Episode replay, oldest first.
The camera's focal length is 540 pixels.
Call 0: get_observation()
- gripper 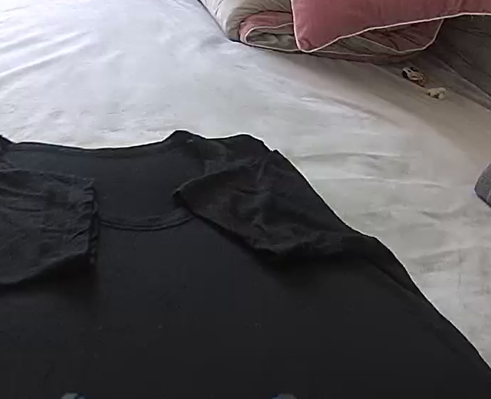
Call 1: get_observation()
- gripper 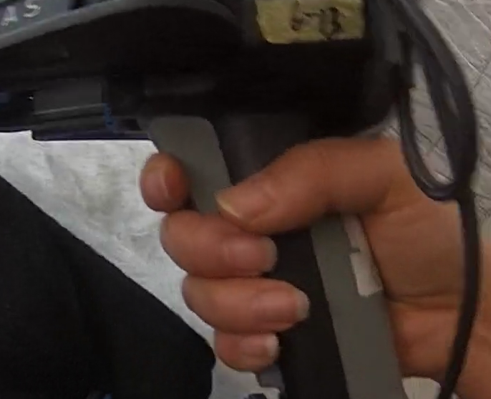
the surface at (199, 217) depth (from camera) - 150 mm.
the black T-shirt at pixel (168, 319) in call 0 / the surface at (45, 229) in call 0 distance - 113 mm.
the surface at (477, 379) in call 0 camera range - 324 mm.
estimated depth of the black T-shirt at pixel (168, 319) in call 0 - 313 mm.
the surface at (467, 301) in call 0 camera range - 417 mm.
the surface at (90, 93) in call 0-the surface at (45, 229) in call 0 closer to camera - The surface at (45, 229) in call 0.
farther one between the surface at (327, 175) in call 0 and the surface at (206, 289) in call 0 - The surface at (327, 175) in call 0.
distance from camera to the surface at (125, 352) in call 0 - 282 mm.
